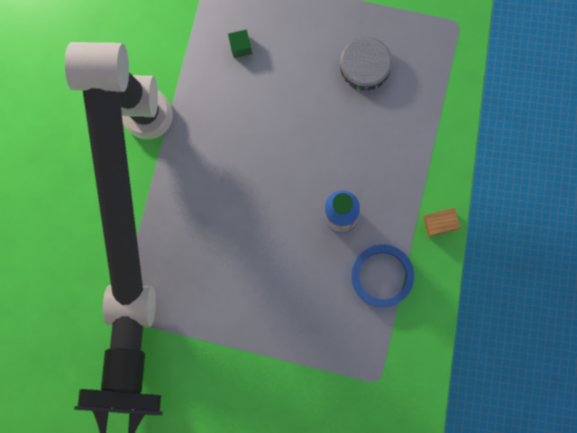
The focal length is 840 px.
Q: What's the actual width across the can in cm? Answer in a sentence.
A: The can is approximately 8 cm in width.
Q: width of the roll of tape in cm? Answer in a sentence.
A: In reality, the roll of tape is 10 cm wide.
Q: How far off is the roll of tape at (400, 258) from the can at (365, 63) in cm? Answer in a sentence.
A: Taking depth into account, the can at (365, 63) and the roll of tape at (400, 258) are 32 cm apart.
Q: Based on this photo, what's the distance between the bottle at (342, 211) and the cube at (240, 43) in cm? Answer in a sentence.
A: The segment joining the bottle at (342, 211) and the cube at (240, 43) has a length of 36 cm.
